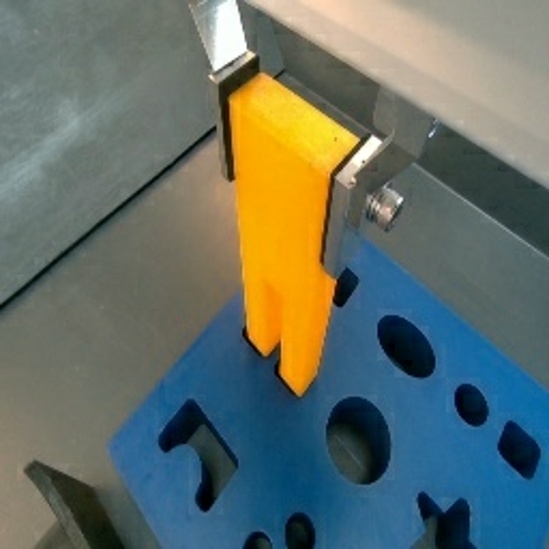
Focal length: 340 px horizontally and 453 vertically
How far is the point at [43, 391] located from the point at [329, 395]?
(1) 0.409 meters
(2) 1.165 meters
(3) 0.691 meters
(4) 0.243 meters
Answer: 4
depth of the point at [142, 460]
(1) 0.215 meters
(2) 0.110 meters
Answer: 1
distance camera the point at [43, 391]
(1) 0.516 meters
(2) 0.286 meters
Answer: 2
